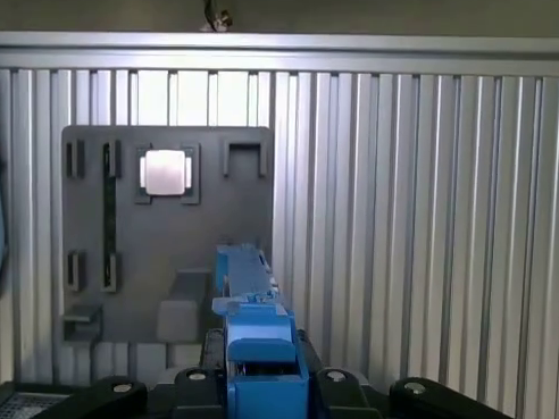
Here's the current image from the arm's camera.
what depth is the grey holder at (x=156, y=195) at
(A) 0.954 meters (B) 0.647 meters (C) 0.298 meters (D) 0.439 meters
D
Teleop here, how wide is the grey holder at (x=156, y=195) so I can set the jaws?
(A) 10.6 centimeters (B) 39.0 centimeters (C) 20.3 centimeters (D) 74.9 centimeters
C
